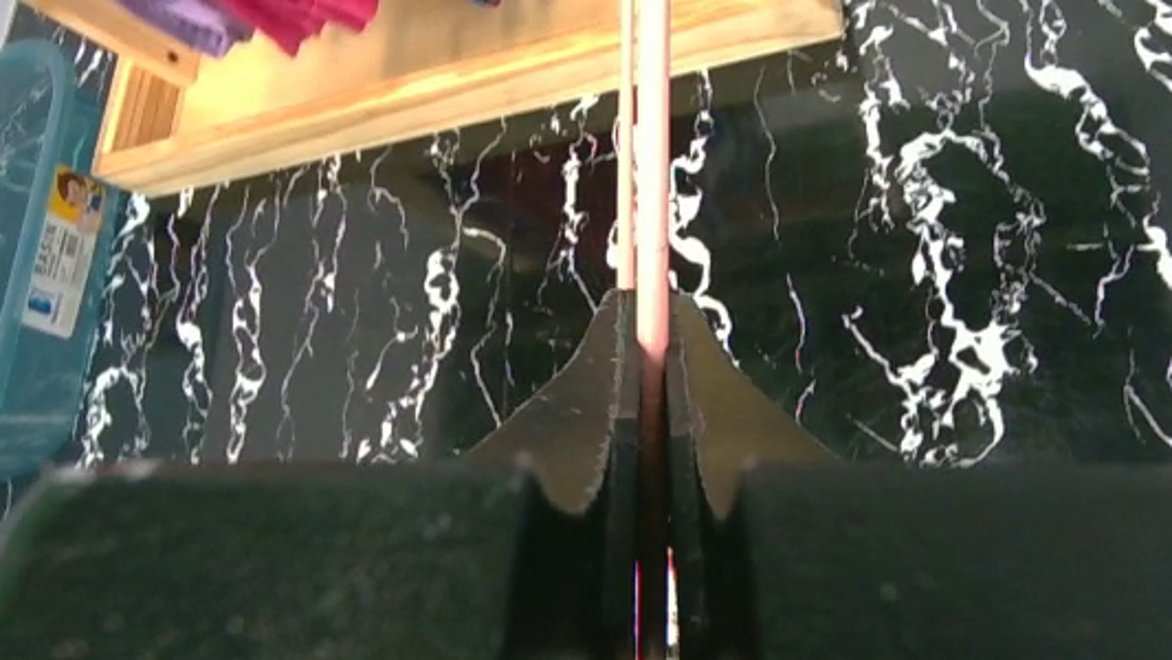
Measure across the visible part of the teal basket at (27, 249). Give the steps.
Physical span ≈ 33.2 cm
Edges: (35, 42), (35, 469)
Apparent span = 469 - 42 = 427 px
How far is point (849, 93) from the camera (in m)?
0.505
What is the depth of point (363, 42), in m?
0.660
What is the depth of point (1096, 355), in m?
0.410
